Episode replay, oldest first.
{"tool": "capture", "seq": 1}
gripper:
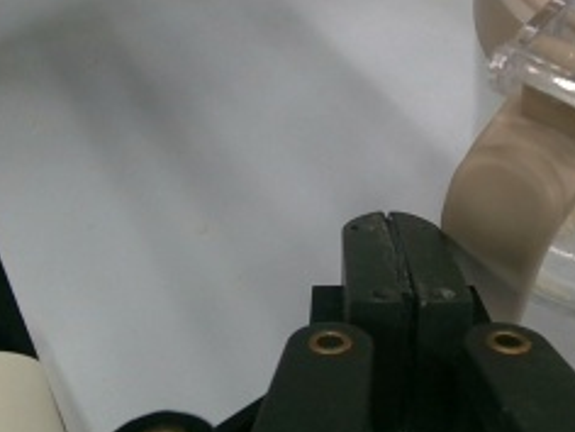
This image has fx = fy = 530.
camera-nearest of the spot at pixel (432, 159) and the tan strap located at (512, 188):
the tan strap located at (512, 188)
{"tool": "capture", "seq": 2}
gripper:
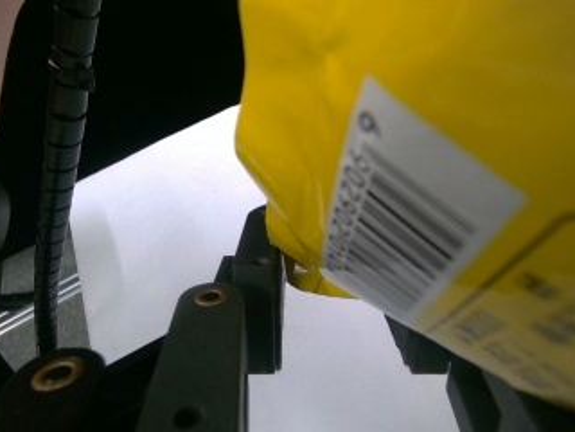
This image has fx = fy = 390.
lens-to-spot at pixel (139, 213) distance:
33.1 centimeters
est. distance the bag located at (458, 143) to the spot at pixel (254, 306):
5.5 centimeters
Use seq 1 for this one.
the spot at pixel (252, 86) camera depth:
22.5 centimeters
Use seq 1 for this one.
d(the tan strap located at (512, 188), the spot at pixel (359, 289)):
3.0 centimeters
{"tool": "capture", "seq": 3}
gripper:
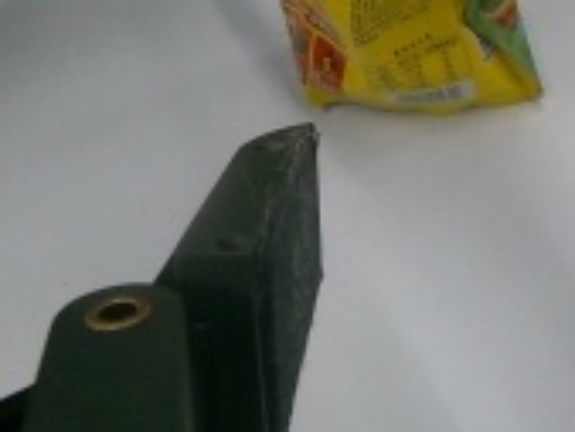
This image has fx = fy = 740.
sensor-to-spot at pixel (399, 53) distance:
24.4 centimeters
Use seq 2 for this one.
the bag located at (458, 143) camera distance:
4.3 centimeters
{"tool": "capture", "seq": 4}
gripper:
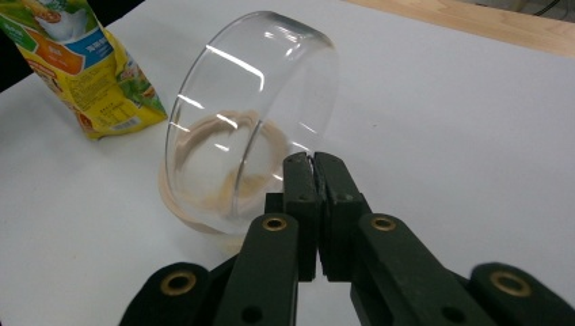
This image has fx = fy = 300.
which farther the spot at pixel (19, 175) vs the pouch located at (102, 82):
the spot at pixel (19, 175)
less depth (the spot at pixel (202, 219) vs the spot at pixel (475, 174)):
the spot at pixel (202, 219)
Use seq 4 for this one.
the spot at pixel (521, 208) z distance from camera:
21.2 centimeters
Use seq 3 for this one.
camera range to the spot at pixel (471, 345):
23.5 centimeters
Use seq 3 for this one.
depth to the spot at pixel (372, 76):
25.5 centimeters
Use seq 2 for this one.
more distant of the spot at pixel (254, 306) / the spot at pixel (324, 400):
the spot at pixel (324, 400)
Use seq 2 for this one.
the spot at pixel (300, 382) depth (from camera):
21.0 centimeters
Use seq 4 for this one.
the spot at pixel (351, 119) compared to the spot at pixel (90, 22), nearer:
the spot at pixel (90, 22)
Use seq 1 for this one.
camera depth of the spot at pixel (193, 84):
23.6 centimeters
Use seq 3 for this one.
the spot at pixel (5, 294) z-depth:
31.2 centimeters
